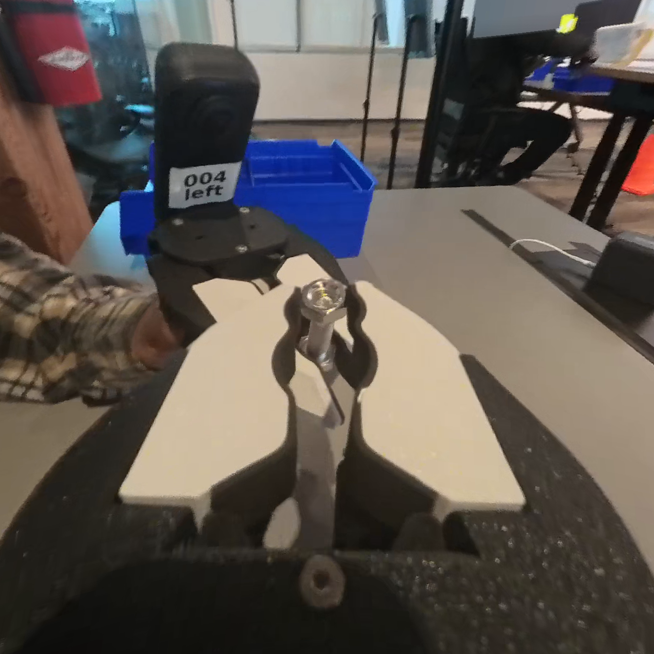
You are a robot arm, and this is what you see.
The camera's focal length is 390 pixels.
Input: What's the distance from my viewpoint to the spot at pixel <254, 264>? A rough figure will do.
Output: 0.21 metres
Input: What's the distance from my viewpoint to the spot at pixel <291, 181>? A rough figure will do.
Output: 0.61 metres
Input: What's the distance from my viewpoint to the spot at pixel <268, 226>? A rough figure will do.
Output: 0.22 metres
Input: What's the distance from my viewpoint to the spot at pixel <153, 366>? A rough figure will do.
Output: 0.25 metres
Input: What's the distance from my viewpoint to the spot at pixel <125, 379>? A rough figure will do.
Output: 0.28 metres
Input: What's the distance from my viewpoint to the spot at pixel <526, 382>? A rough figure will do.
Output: 0.34 metres
